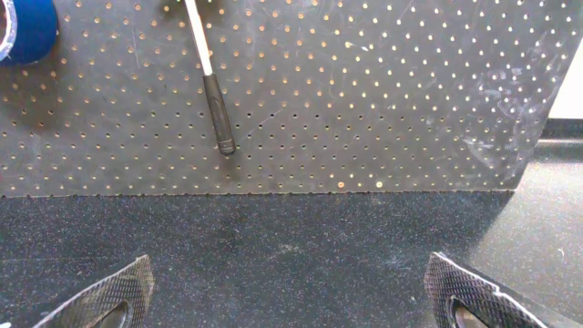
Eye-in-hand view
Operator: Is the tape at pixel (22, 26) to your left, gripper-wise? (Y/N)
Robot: Y
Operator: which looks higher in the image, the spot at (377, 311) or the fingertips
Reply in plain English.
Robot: The fingertips are higher in the image.
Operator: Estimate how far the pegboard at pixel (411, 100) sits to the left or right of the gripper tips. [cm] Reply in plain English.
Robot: The left/right gap between the gripper fingers and the pegboard at pixel (411, 100) measures 13.7 cm right.
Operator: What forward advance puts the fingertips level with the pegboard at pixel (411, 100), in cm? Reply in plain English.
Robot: Ignoring sideways offset, the pegboard at pixel (411, 100) is ahead of the fingertips along the gripper's pointing direction by 27.4 cm.
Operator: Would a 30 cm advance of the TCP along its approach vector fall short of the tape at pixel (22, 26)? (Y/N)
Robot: N
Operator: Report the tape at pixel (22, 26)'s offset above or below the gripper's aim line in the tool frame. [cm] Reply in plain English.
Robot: The up/down offset of the tape at pixel (22, 26) from the tool axis, in the gripper's own frame, is 6.0 cm up.
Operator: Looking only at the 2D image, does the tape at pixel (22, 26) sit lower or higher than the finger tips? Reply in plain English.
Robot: The tape at pixel (22, 26) is higher in the 2D image.
